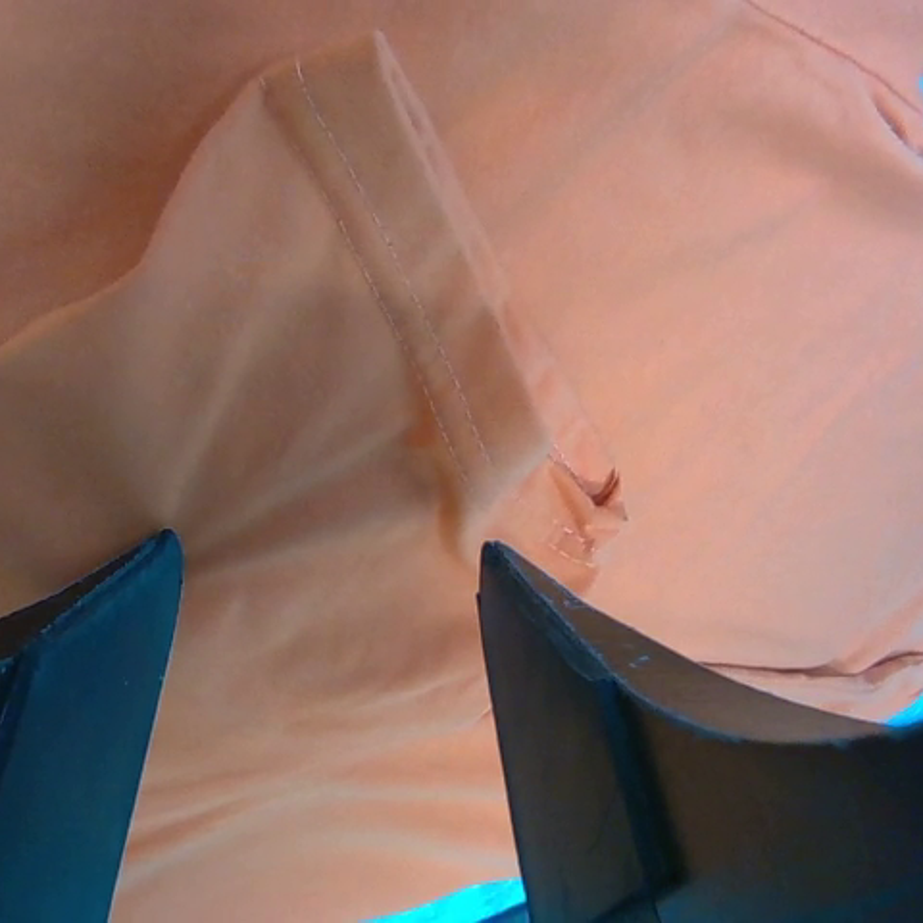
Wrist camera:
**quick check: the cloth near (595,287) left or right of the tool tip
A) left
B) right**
B)

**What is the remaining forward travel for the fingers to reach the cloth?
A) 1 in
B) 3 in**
B)

